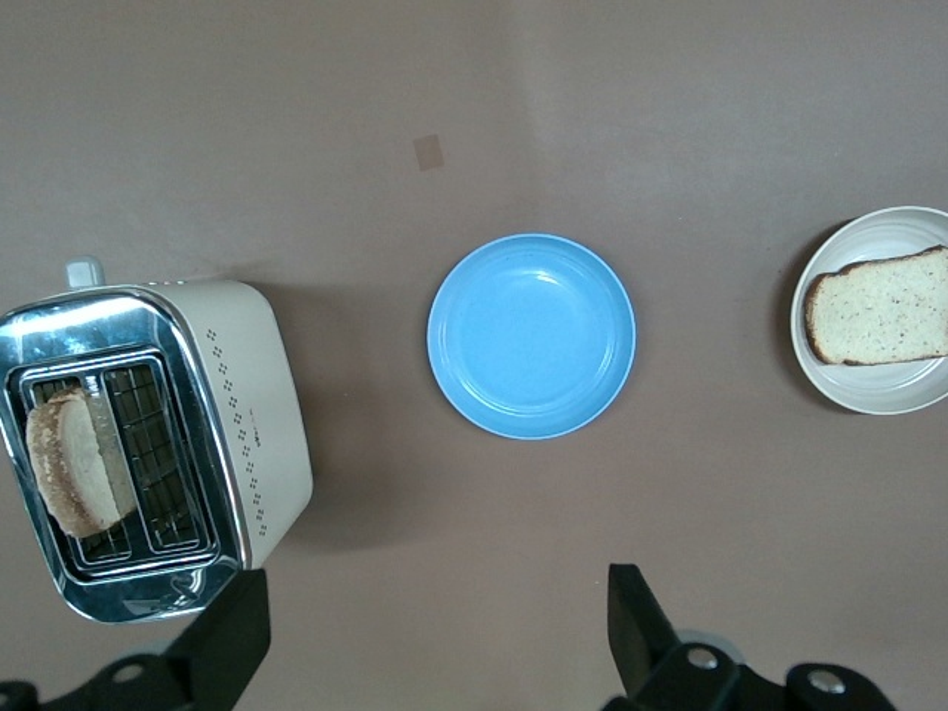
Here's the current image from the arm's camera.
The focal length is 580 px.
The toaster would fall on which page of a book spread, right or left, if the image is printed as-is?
Left

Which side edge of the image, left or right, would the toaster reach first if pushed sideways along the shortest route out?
Left

